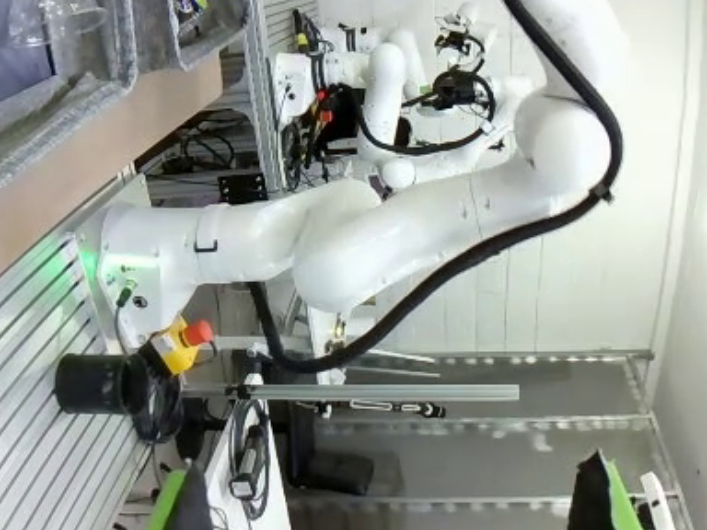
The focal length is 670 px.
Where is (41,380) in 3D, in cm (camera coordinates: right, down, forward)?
(-39.0, 13.9, 76.5)

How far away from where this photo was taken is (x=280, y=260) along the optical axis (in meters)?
0.904

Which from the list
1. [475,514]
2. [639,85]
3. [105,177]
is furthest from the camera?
[639,85]

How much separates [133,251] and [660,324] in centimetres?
372.7

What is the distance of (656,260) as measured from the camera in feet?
12.398

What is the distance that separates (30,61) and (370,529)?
302.8cm

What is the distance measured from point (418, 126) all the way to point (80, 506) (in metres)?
1.731

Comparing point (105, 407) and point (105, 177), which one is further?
point (105, 407)

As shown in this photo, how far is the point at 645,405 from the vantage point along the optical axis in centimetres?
378.1

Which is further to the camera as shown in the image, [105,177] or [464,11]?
[464,11]

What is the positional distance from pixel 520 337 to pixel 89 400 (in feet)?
11.735

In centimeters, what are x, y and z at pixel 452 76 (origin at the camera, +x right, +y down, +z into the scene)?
(30.0, -58.0, 198.3)

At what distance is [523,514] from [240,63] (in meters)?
2.482

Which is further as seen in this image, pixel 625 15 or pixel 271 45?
pixel 625 15

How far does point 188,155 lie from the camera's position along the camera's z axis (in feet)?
8.169

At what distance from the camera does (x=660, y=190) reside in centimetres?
361.7

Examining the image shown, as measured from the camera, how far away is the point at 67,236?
838 millimetres

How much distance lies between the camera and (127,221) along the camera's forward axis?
3.016 ft

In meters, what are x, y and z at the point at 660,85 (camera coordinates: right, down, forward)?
(1.709, -1.025, 3.397)

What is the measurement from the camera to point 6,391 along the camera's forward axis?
2.249ft

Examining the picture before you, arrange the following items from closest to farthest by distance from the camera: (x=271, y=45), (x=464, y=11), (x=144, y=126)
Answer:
(x=144, y=126), (x=271, y=45), (x=464, y=11)

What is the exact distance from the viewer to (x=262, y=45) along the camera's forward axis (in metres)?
1.823

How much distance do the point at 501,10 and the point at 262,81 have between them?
6.570ft
